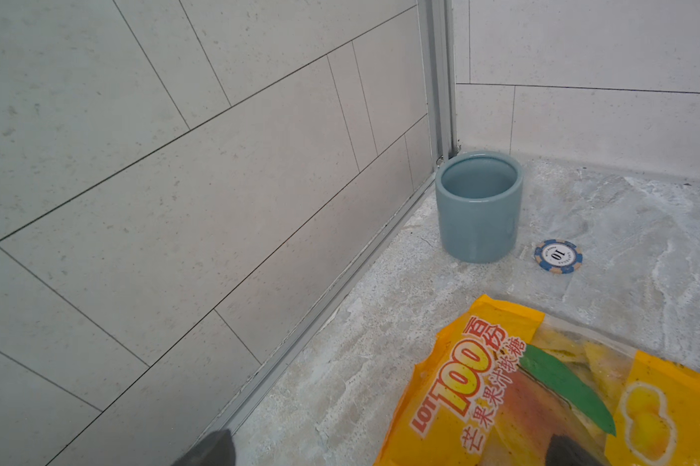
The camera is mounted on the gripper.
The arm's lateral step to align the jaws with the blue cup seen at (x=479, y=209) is 79mm right.
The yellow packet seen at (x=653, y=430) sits 163mm from the camera.
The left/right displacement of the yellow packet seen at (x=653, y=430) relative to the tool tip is 131mm right.
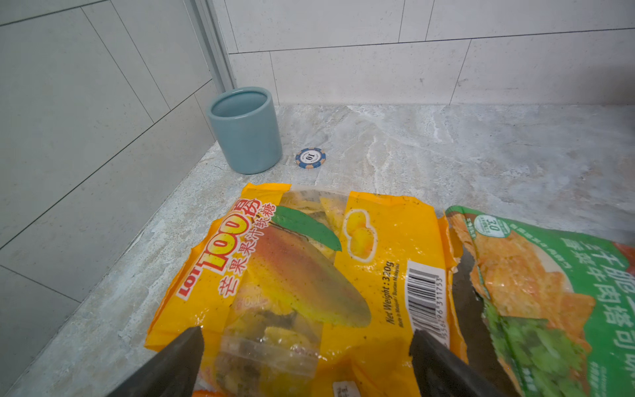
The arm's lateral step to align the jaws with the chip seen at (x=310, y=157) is 8mm right.
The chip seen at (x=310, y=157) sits 295mm from the camera.
